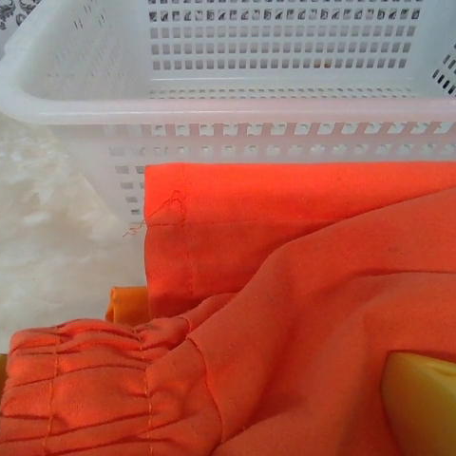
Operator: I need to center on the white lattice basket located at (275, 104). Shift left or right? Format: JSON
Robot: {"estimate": "right"}
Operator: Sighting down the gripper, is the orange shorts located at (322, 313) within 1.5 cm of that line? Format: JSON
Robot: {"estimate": false}
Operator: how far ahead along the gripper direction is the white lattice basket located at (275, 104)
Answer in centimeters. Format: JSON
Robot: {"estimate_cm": 8.3}
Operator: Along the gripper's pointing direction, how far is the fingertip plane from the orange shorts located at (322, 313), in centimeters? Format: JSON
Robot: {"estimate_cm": 1.2}
